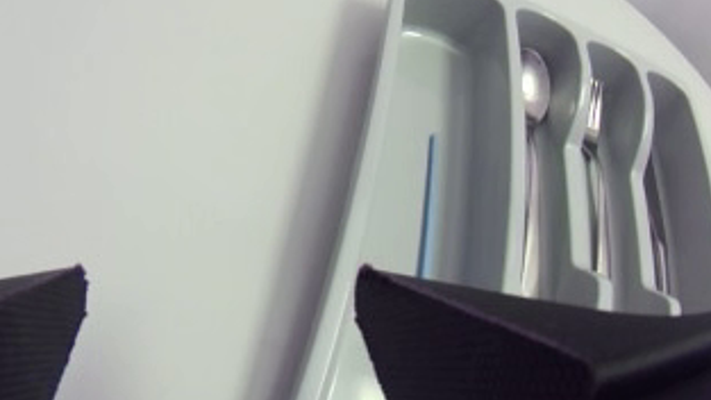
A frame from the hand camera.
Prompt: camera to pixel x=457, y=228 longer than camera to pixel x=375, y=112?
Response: Yes

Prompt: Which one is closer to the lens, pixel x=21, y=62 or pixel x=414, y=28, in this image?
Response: Pixel x=21, y=62

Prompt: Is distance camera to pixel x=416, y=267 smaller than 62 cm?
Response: Yes

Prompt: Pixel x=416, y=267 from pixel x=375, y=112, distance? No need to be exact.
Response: 9 cm

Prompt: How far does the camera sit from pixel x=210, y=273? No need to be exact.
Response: 25 cm

